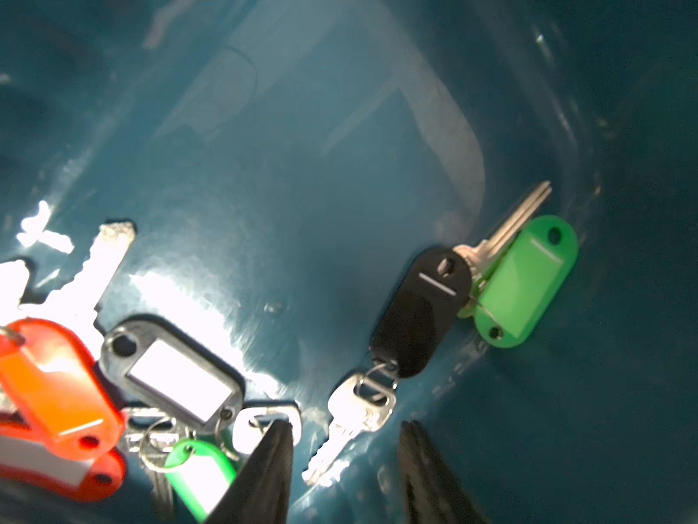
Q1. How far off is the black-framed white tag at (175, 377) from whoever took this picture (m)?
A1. 0.095 metres

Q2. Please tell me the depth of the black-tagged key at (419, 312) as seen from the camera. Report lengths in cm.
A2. 10.4 centimetres

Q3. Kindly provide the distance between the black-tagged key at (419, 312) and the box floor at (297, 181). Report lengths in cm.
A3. 5.8 centimetres

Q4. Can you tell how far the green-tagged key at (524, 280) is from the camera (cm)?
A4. 10.5 centimetres

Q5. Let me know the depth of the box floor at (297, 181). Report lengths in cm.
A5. 8.9 centimetres

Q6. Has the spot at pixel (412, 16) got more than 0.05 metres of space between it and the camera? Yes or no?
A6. yes

